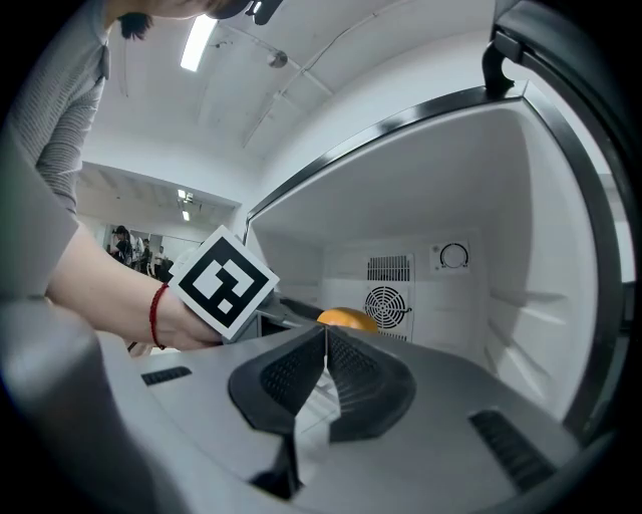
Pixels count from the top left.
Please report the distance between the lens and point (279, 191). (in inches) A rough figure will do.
8 inches
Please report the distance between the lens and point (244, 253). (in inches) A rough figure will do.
4 inches
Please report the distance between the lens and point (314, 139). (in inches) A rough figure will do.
53 inches
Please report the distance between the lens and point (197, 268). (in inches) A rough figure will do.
4 inches
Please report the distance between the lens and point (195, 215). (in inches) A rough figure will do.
125 inches
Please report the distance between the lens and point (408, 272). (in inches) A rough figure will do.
10 inches
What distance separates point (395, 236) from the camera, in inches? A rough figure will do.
11 inches
